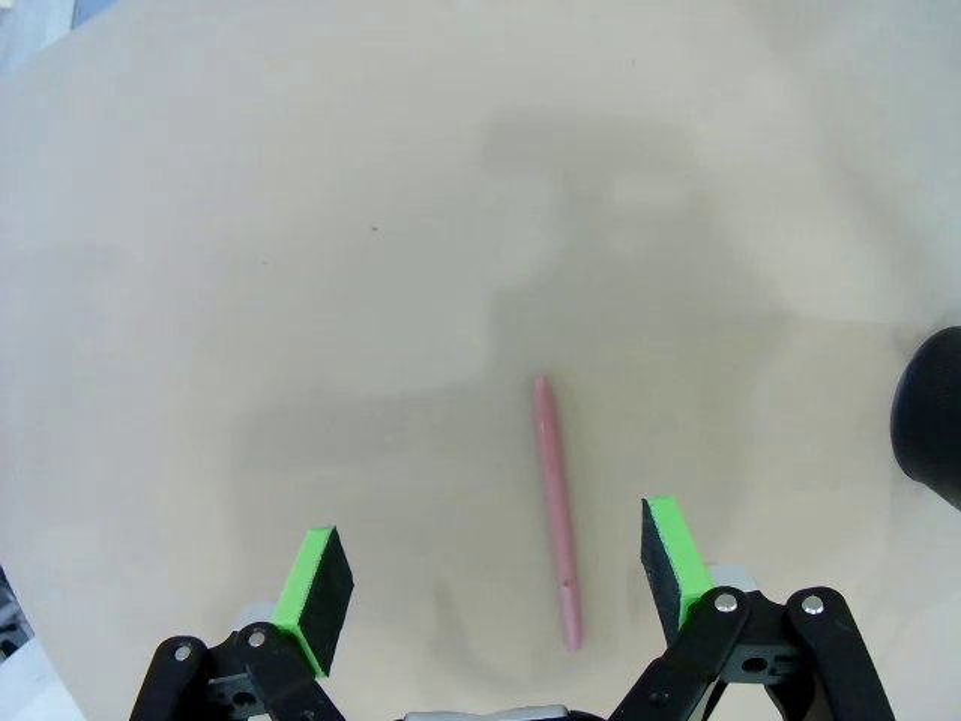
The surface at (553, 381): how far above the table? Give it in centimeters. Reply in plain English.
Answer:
Its height is 0.0 centimetres.
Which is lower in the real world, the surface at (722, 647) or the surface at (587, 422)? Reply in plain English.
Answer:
The surface at (587, 422) is lower.
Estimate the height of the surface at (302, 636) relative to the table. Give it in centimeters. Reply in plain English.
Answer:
Its height is 13.8 centimetres.
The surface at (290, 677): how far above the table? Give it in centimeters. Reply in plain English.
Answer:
It's 15.6 centimetres up.
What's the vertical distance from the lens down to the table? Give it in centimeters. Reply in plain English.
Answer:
The camera is at 22.0 centimetres.
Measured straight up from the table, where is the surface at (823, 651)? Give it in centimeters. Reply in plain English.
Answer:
It's 15.2 centimetres up.
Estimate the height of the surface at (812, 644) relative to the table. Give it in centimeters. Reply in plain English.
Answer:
It's 15.0 centimetres up.
